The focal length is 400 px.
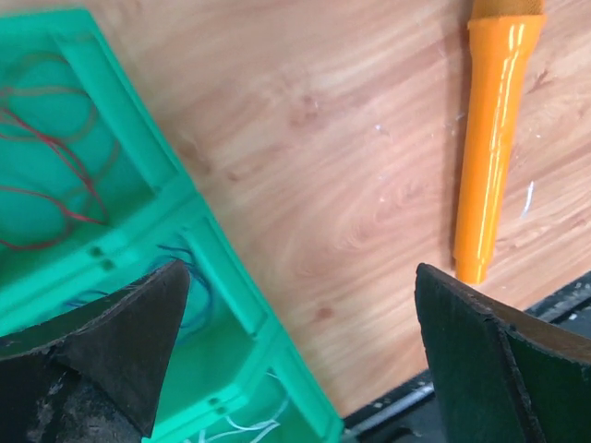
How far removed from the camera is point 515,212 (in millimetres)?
355

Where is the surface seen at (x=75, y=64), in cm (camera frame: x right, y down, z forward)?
(-12.0, -8.6, 21.8)

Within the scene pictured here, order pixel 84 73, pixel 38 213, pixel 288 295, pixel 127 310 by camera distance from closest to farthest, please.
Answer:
1. pixel 127 310
2. pixel 84 73
3. pixel 38 213
4. pixel 288 295

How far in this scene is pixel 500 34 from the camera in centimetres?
26.2

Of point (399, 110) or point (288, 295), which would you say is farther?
point (288, 295)

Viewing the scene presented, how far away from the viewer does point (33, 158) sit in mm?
265

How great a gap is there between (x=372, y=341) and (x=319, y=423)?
8.5cm

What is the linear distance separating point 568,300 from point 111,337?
454 millimetres

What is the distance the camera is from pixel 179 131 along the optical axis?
28.1 centimetres

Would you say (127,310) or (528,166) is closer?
(127,310)

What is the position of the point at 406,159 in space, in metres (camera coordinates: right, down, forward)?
(0.089, -0.050, 0.319)

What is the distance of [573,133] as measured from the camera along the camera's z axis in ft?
1.122

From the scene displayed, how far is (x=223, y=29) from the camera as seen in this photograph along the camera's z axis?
267 mm

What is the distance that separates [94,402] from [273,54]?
0.817 ft

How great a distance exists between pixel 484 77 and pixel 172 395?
311 millimetres

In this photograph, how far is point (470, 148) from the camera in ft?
0.995

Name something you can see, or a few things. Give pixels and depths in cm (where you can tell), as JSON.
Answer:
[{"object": "orange toy microphone", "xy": [490, 138], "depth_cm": 29.3}, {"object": "cables", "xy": [15, 161]}, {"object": "green tray", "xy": [125, 120], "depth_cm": 23.4}]

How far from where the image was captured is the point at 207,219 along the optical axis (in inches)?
10.57
